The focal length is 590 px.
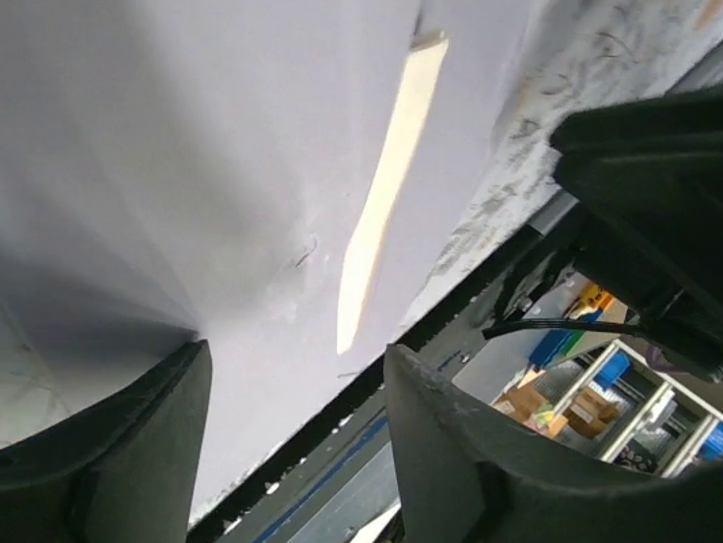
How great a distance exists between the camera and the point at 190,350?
0.131 meters

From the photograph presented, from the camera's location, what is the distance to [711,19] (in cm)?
36.0

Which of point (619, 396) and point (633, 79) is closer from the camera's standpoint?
point (633, 79)

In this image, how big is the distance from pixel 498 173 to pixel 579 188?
51 millimetres

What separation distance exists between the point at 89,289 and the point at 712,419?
14.996 ft

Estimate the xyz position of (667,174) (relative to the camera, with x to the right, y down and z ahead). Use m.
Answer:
(0.091, -0.029, 0.185)

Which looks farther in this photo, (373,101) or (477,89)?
(477,89)

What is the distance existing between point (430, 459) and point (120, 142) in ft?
0.232

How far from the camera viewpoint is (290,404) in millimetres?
231

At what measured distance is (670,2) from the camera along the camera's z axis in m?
0.276

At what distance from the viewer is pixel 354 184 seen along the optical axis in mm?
158

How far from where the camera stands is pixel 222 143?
0.109m

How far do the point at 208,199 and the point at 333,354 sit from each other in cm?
12.6

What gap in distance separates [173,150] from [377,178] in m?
0.075

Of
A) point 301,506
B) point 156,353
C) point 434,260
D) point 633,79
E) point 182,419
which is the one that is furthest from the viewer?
point 301,506

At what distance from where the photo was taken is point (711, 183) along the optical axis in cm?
18.3

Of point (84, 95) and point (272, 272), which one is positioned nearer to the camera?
point (84, 95)

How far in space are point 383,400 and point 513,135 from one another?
0.565ft

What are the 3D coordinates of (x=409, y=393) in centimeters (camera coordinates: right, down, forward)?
(0.9, 2.3, 10.9)

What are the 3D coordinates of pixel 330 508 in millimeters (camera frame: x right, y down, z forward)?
(-23, 174, 425)

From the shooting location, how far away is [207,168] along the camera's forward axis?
11.0 cm

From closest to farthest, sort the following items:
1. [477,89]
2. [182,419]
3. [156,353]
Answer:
[182,419] < [156,353] < [477,89]

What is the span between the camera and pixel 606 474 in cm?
7.3
